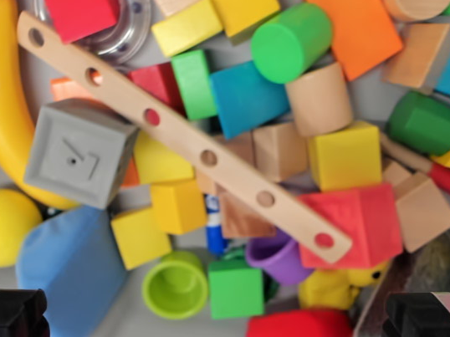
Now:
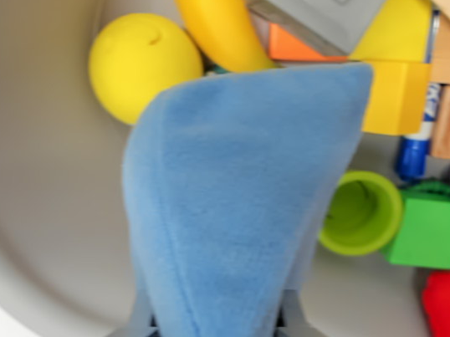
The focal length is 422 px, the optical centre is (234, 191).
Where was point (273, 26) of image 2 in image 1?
hidden
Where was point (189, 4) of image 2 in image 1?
[11, 175]
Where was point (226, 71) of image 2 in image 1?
[58, 206]
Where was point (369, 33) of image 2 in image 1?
[148, 165]
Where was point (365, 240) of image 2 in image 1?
[191, 305]
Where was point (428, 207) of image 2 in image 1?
[227, 275]
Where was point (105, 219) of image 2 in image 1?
out of view
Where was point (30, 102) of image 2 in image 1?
out of view
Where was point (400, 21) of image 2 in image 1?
[167, 154]
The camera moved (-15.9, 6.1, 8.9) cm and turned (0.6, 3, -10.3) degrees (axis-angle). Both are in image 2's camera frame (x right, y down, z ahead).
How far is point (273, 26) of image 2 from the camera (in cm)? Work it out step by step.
Same point in image 1: hidden, so can't triangulate
Estimated depth ≈ 24.4 cm
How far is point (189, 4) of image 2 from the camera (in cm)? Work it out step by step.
Same point in image 1: (11, 175)
Lens distortion: small
Without the rotation = (11, 175) rotated by (-0.6, -3, 10.3) degrees = (-11, 136)
Disparity in x = -11 − 189 = -200 px
Pixels from centre = -11 − 234 = -245 px
Depth = (focal length × move right − pixels from centre × move ahead) / disparity = (422 × (-15.9) − (-245) × 8.9) / (-200) = (-6709.8 − (-2180.5)) / (-200) = -4529.3 / (-200) = 22.6 cm
